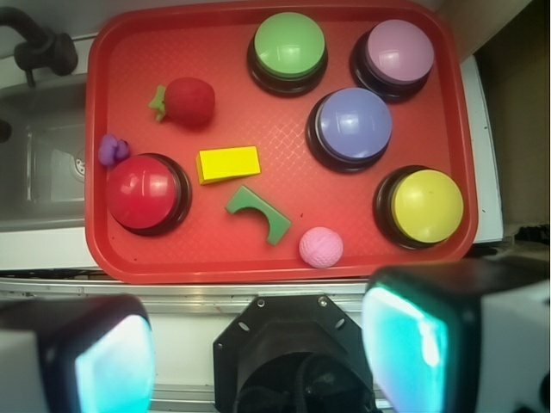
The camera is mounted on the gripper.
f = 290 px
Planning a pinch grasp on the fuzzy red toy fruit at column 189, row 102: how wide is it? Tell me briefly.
1.8 in
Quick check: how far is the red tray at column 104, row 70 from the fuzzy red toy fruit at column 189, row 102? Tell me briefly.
approx 4.7 in
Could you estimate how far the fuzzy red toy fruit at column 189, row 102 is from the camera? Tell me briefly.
11.1 in, roughly.
